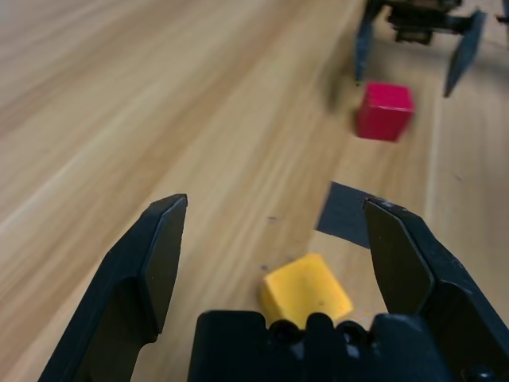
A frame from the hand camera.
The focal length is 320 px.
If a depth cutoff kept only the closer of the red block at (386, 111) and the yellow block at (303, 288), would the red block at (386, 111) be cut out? Yes.
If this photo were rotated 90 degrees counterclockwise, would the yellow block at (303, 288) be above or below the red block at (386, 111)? Below.
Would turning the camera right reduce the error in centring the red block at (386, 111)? Yes.
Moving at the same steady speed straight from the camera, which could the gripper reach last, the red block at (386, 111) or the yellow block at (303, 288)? The red block.
